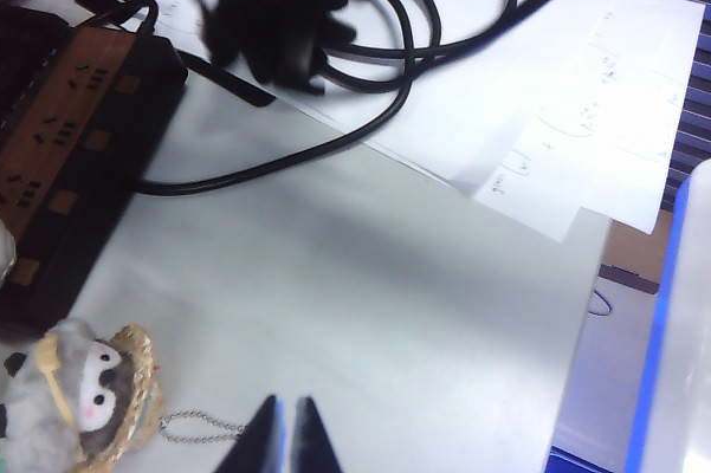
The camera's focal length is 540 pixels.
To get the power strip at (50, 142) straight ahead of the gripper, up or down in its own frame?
down

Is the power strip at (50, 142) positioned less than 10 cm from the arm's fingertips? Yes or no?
no

